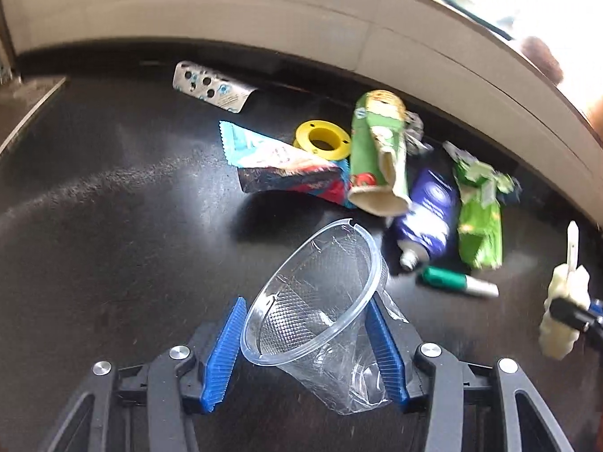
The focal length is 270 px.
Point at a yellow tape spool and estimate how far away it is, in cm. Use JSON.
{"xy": [323, 140], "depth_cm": 27.0}
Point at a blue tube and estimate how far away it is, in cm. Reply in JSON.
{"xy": [427, 213], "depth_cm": 24.2}
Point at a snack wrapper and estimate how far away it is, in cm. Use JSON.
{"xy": [282, 166], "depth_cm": 17.6}
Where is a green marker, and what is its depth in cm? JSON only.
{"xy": [456, 282], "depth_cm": 22.1}
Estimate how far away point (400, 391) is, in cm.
6.1
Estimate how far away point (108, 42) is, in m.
0.270
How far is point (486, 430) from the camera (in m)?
0.047
